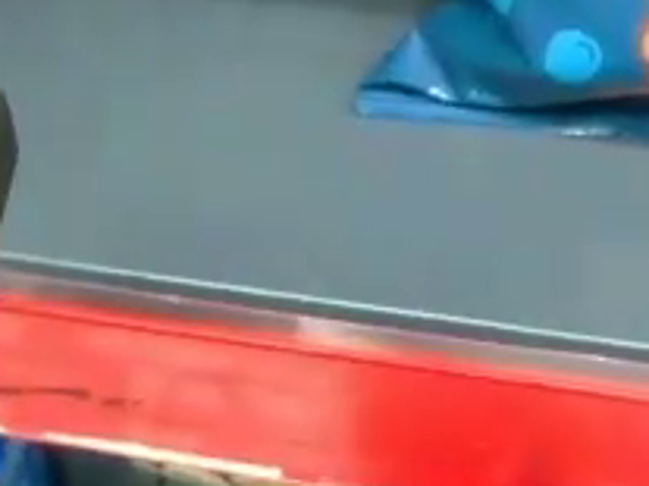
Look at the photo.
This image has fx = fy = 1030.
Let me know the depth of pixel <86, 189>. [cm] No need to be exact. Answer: Around 28 cm.
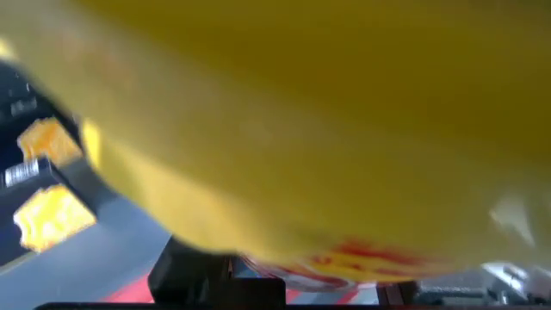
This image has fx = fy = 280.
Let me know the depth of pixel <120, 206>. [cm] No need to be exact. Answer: Around 35 cm.
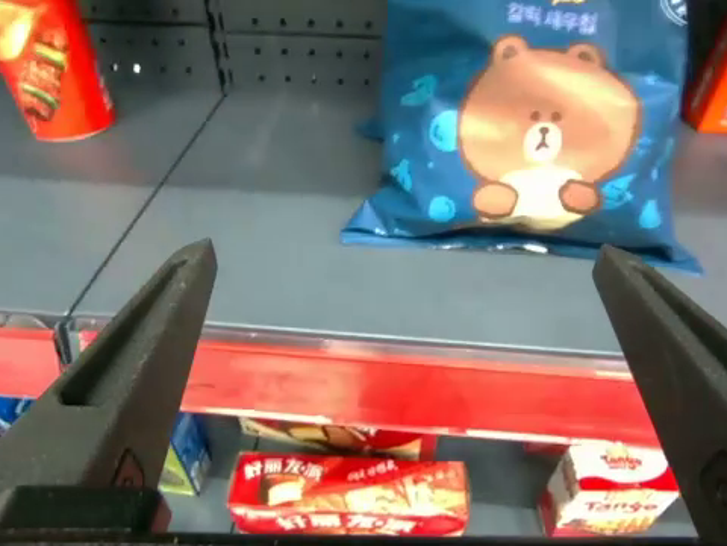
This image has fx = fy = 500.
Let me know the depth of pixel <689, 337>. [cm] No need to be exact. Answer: Around 9 cm.
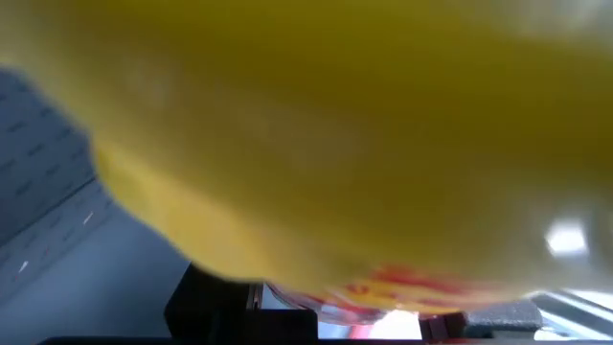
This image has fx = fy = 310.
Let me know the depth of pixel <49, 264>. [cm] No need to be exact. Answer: Around 30 cm.
